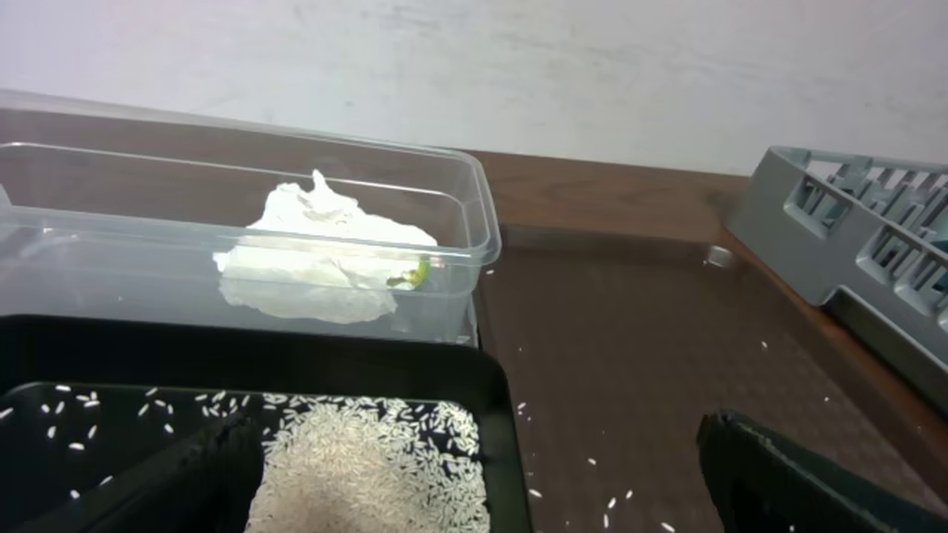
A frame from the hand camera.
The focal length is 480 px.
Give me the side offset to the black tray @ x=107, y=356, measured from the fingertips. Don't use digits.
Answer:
eight inches to the left
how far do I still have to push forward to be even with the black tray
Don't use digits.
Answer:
five inches
